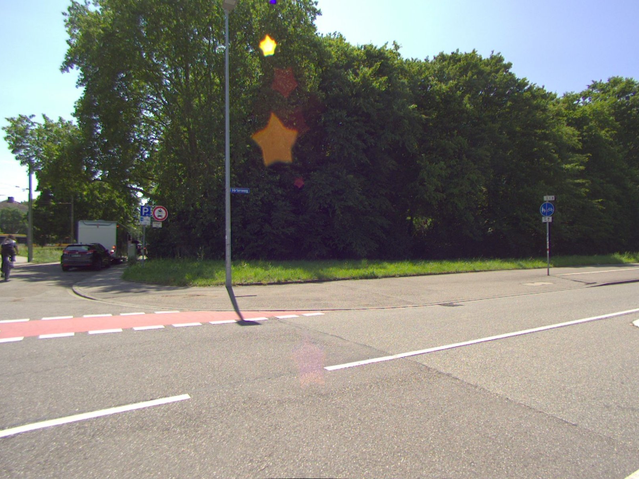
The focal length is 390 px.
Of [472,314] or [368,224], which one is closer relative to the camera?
[472,314]

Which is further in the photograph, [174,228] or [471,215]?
[471,215]

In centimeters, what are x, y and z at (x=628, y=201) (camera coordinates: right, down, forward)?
(3067, -358, 4000)

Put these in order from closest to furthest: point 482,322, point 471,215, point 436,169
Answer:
point 482,322
point 436,169
point 471,215

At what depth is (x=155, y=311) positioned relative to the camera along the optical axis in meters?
8.57

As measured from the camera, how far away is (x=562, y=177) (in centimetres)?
3507

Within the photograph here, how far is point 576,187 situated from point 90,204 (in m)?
65.9

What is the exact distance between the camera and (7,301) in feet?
29.8

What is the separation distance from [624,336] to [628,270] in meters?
16.3

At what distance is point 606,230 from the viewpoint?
37.6m

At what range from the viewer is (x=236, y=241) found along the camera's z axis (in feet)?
83.6

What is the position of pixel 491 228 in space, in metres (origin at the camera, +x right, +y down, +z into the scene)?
(14.78, -0.89, 34.23)

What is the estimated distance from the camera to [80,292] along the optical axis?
11.1 meters

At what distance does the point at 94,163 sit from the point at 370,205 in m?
18.6

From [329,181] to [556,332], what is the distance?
1973 centimetres

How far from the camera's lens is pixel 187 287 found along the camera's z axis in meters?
11.6

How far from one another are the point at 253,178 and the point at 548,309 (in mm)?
19510

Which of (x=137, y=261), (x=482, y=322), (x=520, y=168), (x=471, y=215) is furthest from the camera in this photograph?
(x=520, y=168)

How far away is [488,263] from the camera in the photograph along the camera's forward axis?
19462 mm

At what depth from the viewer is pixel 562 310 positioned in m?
8.82

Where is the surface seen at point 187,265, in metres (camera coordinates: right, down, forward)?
(-5.48, 1.05, 16.11)

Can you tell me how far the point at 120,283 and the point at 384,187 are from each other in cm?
1940

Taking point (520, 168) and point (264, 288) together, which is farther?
point (520, 168)
